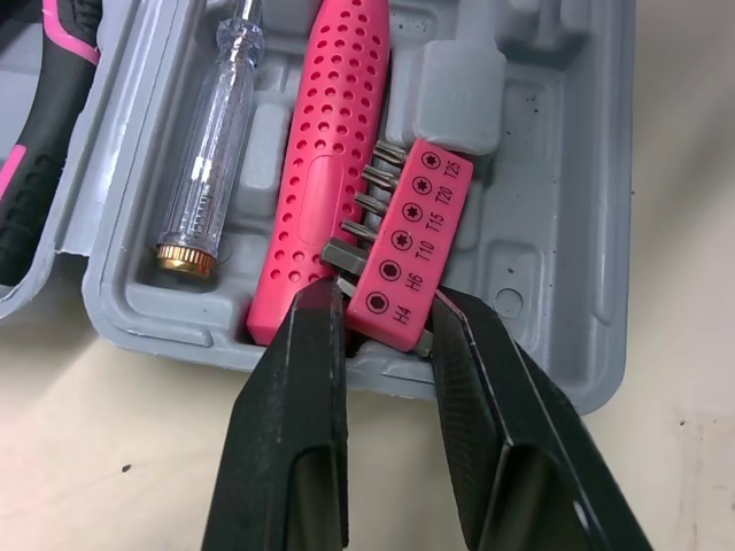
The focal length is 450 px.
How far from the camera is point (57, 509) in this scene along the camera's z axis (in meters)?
0.118

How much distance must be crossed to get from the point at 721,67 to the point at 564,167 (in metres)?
0.064

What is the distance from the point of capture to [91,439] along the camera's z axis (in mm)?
121

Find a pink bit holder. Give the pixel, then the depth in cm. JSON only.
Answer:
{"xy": [408, 246], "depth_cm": 10.2}

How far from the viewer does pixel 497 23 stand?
12.7 centimetres

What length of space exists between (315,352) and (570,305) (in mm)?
75

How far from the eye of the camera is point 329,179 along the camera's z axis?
0.110 meters

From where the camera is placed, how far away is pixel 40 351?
126 millimetres

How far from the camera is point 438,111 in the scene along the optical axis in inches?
4.50

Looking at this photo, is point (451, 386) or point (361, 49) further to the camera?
point (361, 49)

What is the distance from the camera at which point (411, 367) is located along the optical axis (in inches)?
3.77

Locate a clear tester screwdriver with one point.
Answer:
(213, 138)

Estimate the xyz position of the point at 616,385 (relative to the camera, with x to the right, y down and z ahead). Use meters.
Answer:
(0.058, 0.026, 0.104)

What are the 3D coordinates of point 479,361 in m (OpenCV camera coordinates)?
(0.017, 0.013, 0.069)

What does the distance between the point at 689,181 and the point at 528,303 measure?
0.201 feet

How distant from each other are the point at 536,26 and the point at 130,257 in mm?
123

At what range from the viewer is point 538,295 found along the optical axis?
0.115 m

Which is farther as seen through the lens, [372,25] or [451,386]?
[372,25]
